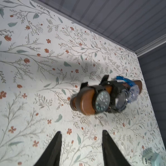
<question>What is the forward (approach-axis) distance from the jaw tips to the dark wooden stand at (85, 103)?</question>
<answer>6.1 cm.</answer>
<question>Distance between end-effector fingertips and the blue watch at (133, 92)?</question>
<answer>18.5 cm.</answer>
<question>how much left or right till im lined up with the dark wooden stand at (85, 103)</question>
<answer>0.9 cm right.</answer>
